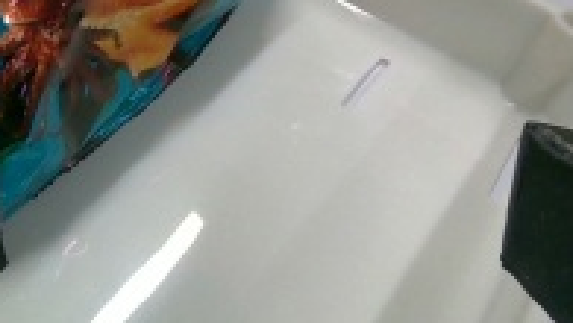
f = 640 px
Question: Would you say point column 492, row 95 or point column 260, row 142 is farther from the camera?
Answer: point column 492, row 95

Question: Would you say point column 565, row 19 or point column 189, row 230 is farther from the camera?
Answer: point column 565, row 19

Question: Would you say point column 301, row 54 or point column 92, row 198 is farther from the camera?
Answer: point column 301, row 54

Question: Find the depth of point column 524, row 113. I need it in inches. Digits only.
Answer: 9.6

